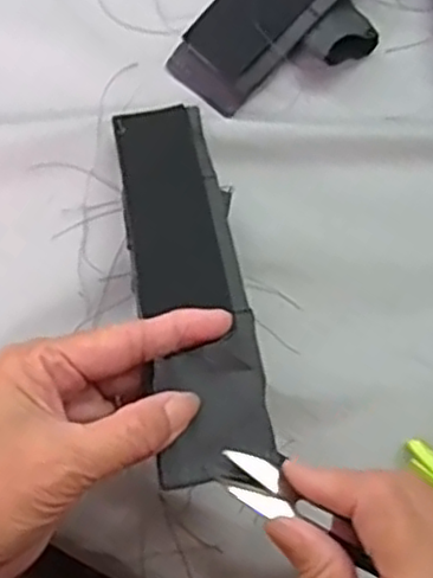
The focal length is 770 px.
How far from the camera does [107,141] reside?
1.302 feet

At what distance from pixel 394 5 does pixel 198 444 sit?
0.270 m

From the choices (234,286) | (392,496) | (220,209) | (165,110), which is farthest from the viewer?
(165,110)

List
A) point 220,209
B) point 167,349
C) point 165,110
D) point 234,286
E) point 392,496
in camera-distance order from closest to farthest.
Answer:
point 392,496 < point 167,349 < point 234,286 < point 220,209 < point 165,110

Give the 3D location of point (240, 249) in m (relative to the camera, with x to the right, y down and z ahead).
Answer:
(0.012, -0.020, 0.386)

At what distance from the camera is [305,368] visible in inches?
14.54

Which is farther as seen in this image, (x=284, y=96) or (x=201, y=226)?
(x=284, y=96)

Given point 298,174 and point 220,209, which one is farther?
point 298,174

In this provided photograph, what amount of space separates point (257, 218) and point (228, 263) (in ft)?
0.197

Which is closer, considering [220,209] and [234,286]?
[234,286]

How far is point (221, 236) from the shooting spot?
1.144 feet

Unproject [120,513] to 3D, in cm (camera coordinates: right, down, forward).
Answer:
(-4.5, 10.5, 35.6)

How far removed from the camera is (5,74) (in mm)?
406

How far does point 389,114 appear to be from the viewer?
412mm

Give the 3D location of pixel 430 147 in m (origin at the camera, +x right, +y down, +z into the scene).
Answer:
(0.112, -0.074, 0.409)

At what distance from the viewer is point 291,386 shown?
1.190ft

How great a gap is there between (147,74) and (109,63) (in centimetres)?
2.1

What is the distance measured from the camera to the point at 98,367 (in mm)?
294

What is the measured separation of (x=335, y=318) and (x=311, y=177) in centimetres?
7.6

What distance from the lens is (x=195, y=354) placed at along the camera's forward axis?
30.4 cm

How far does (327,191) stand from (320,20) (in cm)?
8.8

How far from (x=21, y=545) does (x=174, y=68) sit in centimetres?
25.6

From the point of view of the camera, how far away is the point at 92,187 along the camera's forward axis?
0.395 metres
